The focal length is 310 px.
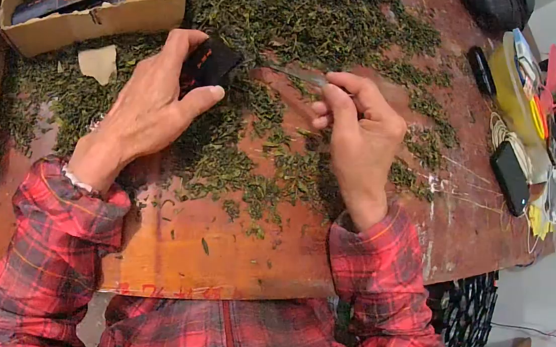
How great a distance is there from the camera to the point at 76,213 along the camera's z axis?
0.21 meters

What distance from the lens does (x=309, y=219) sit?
370 millimetres

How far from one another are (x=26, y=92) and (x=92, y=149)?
15.6 centimetres

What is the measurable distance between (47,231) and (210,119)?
0.20 m

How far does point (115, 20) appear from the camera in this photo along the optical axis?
27.4 centimetres

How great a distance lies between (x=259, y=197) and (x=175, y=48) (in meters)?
0.19

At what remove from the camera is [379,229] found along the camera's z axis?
0.30 meters

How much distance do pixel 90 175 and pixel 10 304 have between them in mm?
149

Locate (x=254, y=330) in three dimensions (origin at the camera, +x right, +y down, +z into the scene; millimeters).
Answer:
(-20, 172, 307)

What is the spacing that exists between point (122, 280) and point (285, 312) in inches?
7.90

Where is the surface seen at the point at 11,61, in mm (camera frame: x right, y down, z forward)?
(-313, -148, 252)

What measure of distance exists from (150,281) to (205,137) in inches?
6.68

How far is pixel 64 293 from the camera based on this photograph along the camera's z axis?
22.1cm

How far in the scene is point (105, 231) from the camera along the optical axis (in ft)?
0.79

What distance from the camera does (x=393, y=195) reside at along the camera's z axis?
1.388ft

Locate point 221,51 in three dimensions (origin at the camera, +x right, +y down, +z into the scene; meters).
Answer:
(-0.059, -0.139, 0.325)

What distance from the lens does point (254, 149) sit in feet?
1.17

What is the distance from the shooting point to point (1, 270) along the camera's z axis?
0.627 ft
